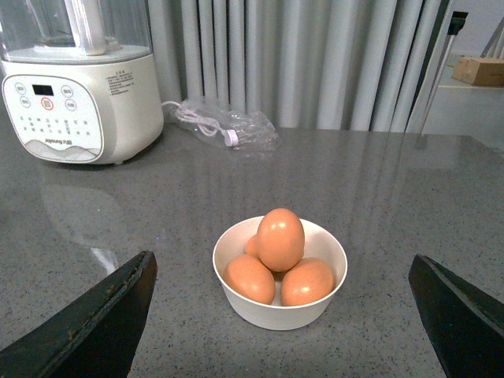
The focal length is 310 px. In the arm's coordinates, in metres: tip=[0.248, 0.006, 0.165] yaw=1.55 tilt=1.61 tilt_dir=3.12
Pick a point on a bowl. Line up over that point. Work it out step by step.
Bowl: pixel (276, 316)
Spot straight below the gripper: below the image
Offset right in the image ≈ 0.008 m
Offset up in the image ≈ 0.094 m
Image right, in the arm's axes = (cos(yaw), sin(yaw)) = (cos(1.55), sin(1.55)) = (0.021, 1.000)
Image up, in the arm's axes = (-sin(yaw), cos(yaw)) = (-1.000, 0.021)
Move = offset right * image right + offset up * image up = 0.008 * (0.021, 1.000) + 0.094 * (-1.000, 0.021) = (-0.094, 0.010) m
Goal = tip + move = (0.248, 0.006) + (-0.094, 0.010) = (0.154, 0.016) m
Distance to move = sqrt((-0.094)^2 + 0.010^2) = 0.095 m
Lined up already (within 0.02 m)? 0.095 >= 0.02, so no
